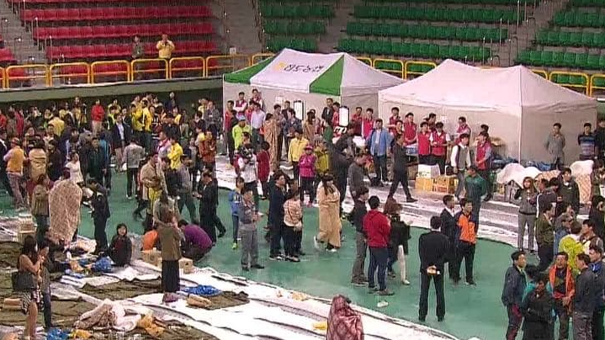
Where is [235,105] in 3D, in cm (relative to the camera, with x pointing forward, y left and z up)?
(2687, 140, 134)

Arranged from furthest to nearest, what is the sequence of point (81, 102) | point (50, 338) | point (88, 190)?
point (81, 102)
point (88, 190)
point (50, 338)

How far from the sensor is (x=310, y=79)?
2564 centimetres

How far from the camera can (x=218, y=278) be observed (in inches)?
638

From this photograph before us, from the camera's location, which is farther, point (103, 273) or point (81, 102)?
point (81, 102)

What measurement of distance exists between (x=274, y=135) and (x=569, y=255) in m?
11.1

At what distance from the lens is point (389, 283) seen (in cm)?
1614

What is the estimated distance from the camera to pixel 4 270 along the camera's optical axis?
16.7 metres

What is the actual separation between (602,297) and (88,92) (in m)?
18.0

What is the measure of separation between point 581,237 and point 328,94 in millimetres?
11382

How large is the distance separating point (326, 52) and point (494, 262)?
1458 centimetres

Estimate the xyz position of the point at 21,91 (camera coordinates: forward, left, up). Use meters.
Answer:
(27.51, 6.01, 1.68)

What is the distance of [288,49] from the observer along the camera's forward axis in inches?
1081

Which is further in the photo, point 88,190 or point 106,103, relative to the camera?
point 106,103

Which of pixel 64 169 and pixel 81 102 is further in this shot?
pixel 81 102

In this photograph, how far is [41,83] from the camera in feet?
93.4

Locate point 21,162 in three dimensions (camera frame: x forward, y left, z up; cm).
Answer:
(2055, 450, 11)

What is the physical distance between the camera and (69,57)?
3016cm

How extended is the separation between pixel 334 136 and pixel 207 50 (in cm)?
921

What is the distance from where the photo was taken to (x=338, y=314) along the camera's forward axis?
11169 millimetres

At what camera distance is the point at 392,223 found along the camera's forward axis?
15558mm

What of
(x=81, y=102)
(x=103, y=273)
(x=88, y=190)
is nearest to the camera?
(x=103, y=273)

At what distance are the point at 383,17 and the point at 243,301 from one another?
17.5 meters
